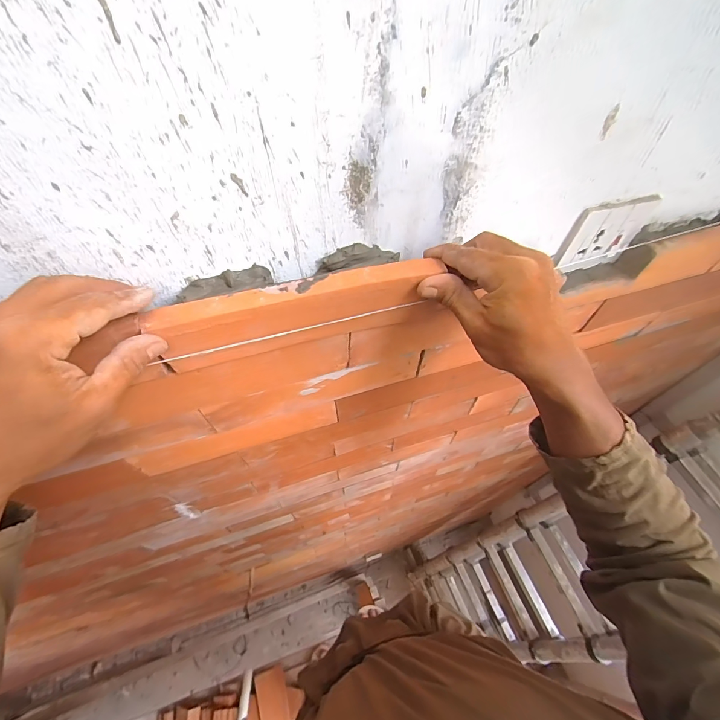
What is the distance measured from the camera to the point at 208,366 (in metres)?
0.30

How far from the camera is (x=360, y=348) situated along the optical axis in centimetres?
34.7

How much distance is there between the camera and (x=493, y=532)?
1.49 metres

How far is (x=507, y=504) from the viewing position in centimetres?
201.9

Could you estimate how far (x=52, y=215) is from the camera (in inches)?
8.39

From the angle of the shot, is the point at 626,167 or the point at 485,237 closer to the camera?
the point at 485,237

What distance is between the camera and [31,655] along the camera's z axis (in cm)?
115.3

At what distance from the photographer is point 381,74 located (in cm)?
20.5

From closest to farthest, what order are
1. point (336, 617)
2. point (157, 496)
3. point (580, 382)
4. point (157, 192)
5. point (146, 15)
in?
point (146, 15) → point (157, 192) → point (580, 382) → point (157, 496) → point (336, 617)

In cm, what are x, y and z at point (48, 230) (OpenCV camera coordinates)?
(-18.7, -7.8, 21.8)

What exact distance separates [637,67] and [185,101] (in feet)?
0.94

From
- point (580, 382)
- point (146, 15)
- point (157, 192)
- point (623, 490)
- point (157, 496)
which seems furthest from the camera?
point (157, 496)

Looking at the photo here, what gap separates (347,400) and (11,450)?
301 millimetres

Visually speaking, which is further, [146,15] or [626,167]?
[626,167]

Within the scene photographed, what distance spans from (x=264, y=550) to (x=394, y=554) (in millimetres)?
1406

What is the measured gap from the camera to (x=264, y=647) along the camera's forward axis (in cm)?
200.2

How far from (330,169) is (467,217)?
12.9cm

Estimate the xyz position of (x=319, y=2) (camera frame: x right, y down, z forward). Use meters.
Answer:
(-0.019, -0.171, 0.174)

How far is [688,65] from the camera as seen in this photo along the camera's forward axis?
0.25 metres

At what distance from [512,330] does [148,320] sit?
0.25 meters

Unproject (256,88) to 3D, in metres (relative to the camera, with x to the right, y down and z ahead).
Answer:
(-0.055, -0.144, 0.193)

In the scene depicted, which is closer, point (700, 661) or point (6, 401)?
point (6, 401)

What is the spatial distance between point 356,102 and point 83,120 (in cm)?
14.3
